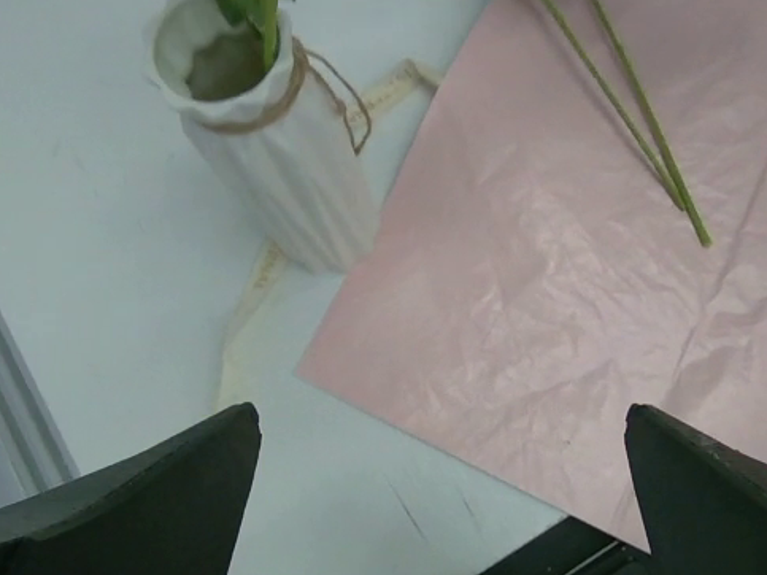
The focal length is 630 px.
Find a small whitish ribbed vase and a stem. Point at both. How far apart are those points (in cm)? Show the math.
Small whitish ribbed vase: at (292, 170), depth ~ 32.9 cm
Stem: at (596, 3), depth ~ 52.7 cm
Difference in the image plane ~ 28.9 cm
Depth difference = 52.7 - 32.9 = 19.8 cm
Total distance = sqrt(difference in the image plane**2 + depth difference**2) = sqrt(28.9**2 + 19.8**2) = 35.0 cm
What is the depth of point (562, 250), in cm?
49.7
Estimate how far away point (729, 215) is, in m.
0.497
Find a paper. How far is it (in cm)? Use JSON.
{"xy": [535, 294], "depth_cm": 49.3}
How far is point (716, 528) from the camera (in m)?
0.098
